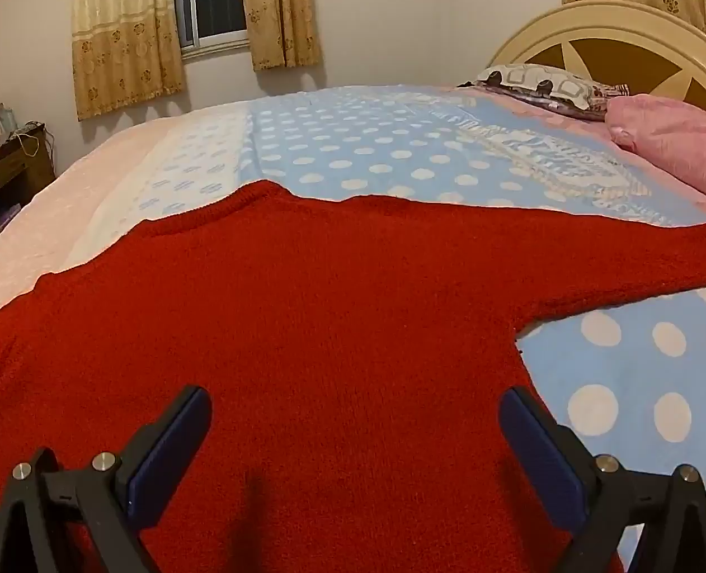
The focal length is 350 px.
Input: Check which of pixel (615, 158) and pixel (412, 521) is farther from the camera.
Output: pixel (615, 158)
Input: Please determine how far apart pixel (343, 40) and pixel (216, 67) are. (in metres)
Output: 0.842
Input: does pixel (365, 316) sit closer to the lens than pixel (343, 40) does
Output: Yes.
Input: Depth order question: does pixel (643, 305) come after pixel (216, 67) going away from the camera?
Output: No.
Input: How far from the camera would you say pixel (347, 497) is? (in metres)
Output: 0.124
